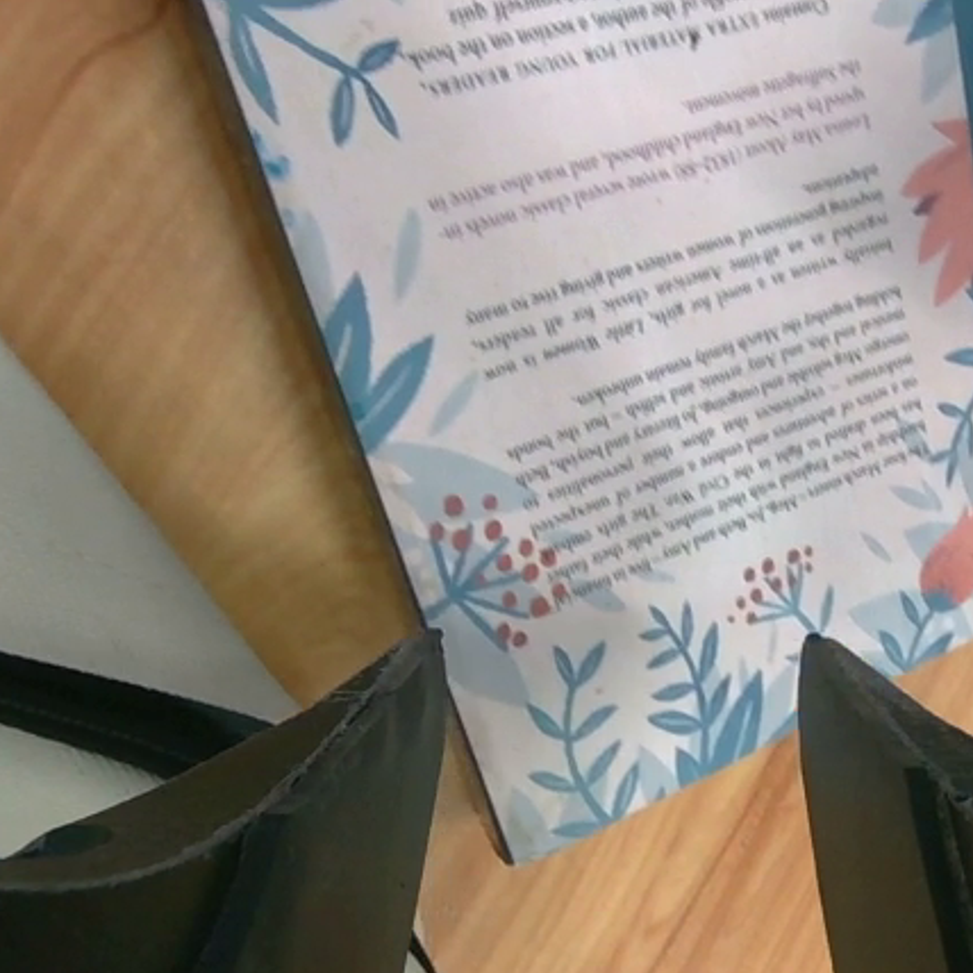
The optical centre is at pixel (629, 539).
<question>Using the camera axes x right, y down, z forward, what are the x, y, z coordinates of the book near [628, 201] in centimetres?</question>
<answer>(0.0, -5.7, 16.6)</answer>
